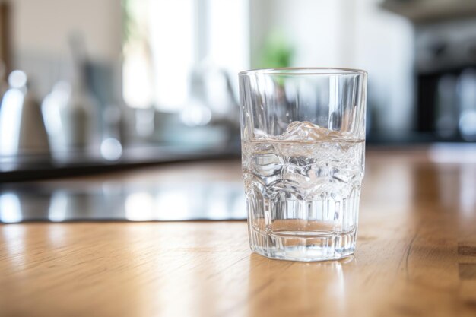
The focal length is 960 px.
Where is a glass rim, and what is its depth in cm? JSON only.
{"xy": [303, 71], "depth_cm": 61.2}
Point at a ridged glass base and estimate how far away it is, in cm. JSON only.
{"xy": [303, 245], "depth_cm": 60.1}
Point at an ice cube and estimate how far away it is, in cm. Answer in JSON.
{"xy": [305, 131], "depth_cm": 61.2}
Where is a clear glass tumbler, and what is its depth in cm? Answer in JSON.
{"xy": [303, 160], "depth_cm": 61.2}
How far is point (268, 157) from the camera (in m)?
0.624
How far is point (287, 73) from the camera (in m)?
0.617
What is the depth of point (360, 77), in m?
0.619
